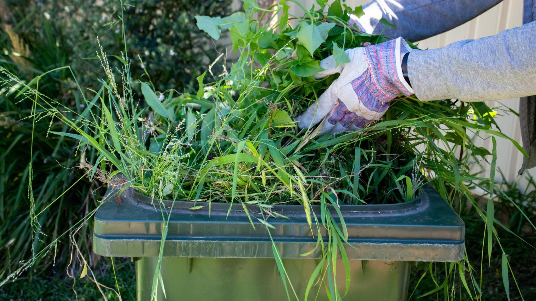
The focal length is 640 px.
How wide must the gripper open to fit around the gardening glove near [358, 87]? Tell me briefly.

Around 12.9 cm across.

What's the length of the vector from the gardening glove near [358, 87] to the grey knit cuff near [428, 75]? Tell me briefly.

Looks like 11.5 cm.

What is the depth value of the plastic bin body near [268, 278]? Tell me briefly.

Estimated at 99.5 cm.

